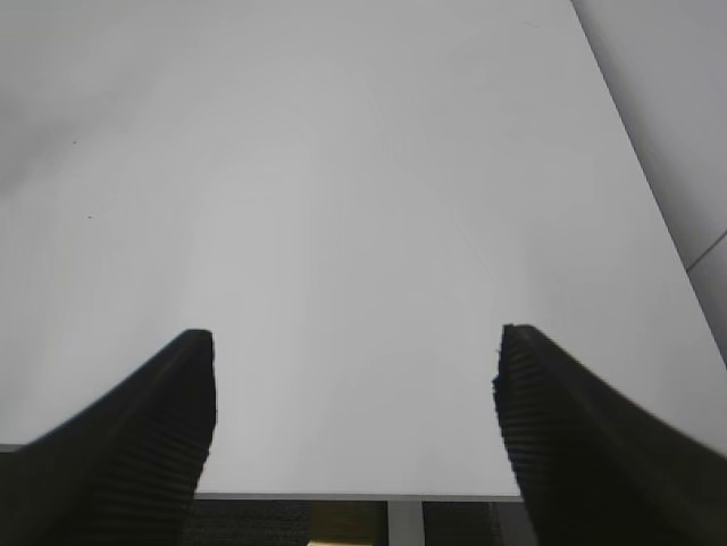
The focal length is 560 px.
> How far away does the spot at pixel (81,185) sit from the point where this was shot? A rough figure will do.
approximately 43 cm
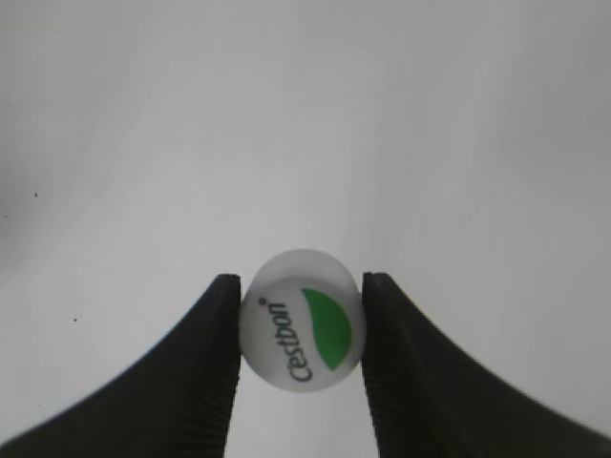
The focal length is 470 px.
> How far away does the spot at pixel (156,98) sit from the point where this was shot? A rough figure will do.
approximately 29 cm
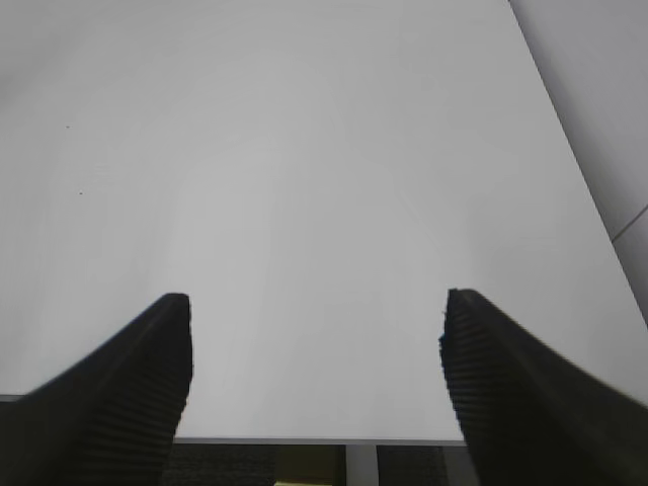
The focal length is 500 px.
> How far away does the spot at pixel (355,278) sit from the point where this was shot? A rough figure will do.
approximately 40 cm
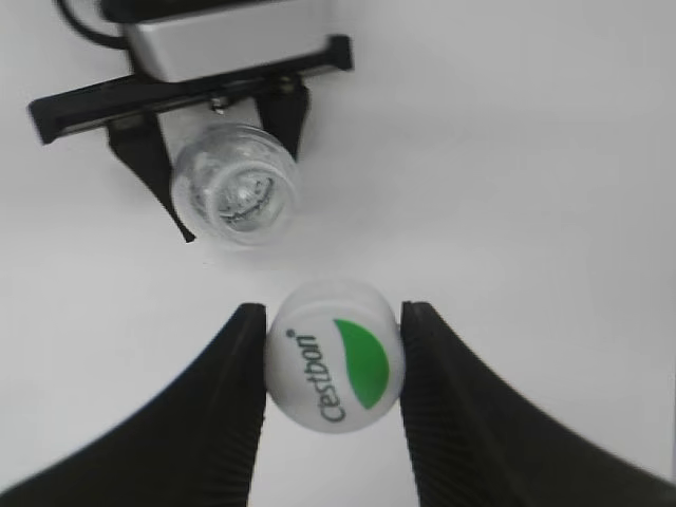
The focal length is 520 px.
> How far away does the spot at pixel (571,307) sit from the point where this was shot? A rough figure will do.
approximately 44 cm
